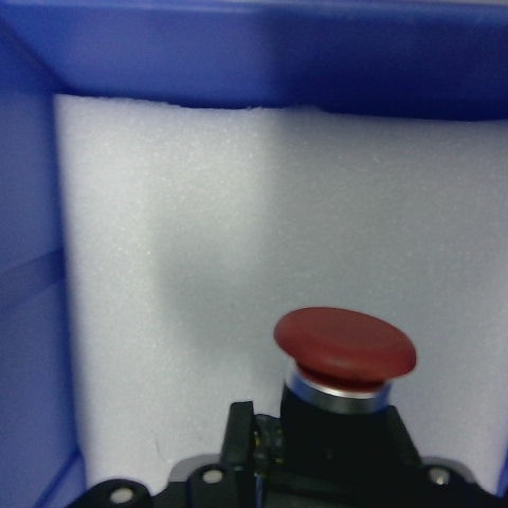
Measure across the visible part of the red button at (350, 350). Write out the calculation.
True size ~ 4.0 cm
Edge pixels: (274, 335), (415, 363)
Size in the image = sqrt((415 - 274)**2 + (363 - 335)**2) = 144 px
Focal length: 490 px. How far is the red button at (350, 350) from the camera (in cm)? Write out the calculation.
Distance from the camera = focal length * true size / size in the image = 490 * 4.0 / 144 = 13.6 cm
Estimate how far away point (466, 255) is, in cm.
18.1
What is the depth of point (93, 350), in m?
0.188
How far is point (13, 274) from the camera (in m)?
0.149
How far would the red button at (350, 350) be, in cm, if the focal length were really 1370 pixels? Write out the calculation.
Distance from the camera = focal length * true size / size in the image = 1370 * 4.0 / 144 = 38.1 cm
